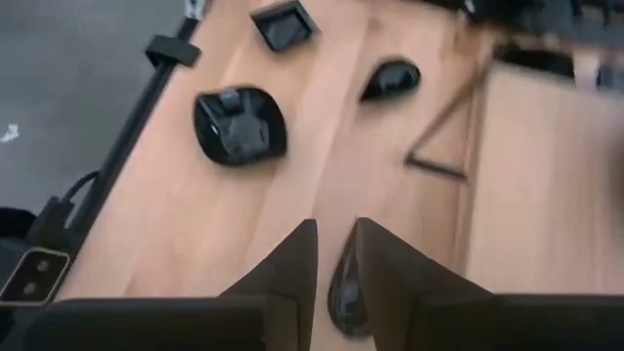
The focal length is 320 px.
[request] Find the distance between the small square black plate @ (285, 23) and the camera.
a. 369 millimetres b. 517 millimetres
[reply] a
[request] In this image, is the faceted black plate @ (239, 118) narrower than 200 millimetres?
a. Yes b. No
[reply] a
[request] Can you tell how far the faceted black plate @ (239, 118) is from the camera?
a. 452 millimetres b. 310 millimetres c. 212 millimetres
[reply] b
